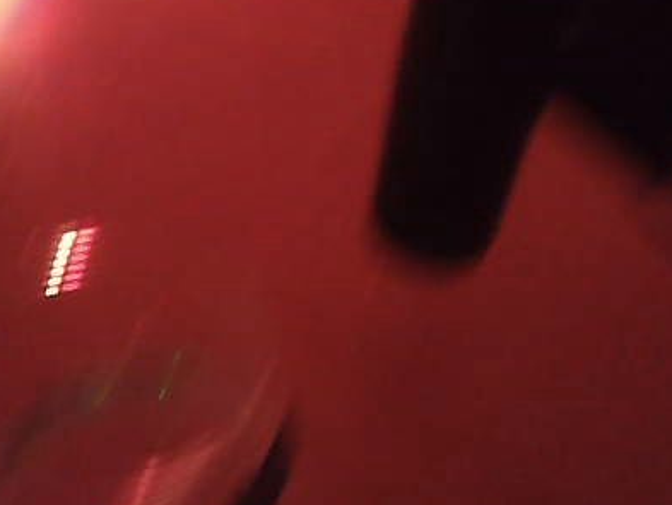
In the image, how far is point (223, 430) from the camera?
1.246ft

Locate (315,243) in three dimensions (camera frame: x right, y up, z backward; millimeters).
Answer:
(-13, 5, -476)

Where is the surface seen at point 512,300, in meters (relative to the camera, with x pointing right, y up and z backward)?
(0.102, -0.028, -0.447)

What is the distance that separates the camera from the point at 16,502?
0.350 m

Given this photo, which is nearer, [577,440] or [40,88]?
[577,440]

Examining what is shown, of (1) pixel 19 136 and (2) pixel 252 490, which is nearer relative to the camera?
(2) pixel 252 490

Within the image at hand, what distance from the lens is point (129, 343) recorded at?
41.7cm

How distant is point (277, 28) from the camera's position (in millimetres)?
660

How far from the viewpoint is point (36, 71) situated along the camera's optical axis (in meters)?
0.601

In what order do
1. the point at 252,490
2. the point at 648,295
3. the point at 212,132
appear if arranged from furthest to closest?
the point at 212,132, the point at 648,295, the point at 252,490

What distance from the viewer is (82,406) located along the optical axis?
1.270 ft

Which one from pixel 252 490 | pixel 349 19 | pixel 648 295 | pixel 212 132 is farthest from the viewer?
pixel 349 19

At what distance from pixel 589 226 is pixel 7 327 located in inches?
13.81

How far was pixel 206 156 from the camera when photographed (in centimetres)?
53.2

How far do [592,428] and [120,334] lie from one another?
0.250m

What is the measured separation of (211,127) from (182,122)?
22mm

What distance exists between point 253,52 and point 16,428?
36.5 cm

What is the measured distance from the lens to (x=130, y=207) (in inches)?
19.43

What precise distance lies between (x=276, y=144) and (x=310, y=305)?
151mm

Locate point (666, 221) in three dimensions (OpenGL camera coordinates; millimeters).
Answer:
(214, 20, -502)

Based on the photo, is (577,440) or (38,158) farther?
(38,158)

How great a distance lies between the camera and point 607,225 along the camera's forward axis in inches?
19.57

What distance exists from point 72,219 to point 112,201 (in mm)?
28
